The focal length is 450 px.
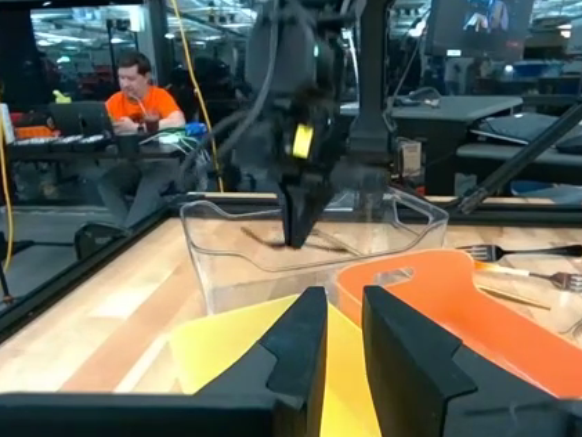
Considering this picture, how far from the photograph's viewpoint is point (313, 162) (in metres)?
0.429

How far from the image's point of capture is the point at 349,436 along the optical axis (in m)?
0.313

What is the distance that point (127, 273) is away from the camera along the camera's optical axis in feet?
1.928

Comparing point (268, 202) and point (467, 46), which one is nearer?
point (268, 202)

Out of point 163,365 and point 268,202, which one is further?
point 268,202

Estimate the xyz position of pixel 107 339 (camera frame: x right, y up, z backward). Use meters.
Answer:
(-0.182, -0.120, -0.443)

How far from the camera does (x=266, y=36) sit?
0.373 metres

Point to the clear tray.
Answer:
[216, 242]

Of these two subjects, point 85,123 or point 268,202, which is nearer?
point 268,202

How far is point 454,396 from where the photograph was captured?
0.058m

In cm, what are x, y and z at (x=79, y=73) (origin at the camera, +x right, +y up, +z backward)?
(-167.3, 114.4, -357.8)

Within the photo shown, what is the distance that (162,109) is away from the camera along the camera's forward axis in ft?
8.538

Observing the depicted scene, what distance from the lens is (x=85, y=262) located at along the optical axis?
59.2 centimetres

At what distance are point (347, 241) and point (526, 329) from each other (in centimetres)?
33.5

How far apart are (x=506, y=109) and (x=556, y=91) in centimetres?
264.2

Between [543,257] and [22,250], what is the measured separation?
3.248m

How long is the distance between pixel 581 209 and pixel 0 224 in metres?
3.250

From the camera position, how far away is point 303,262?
23.50 inches
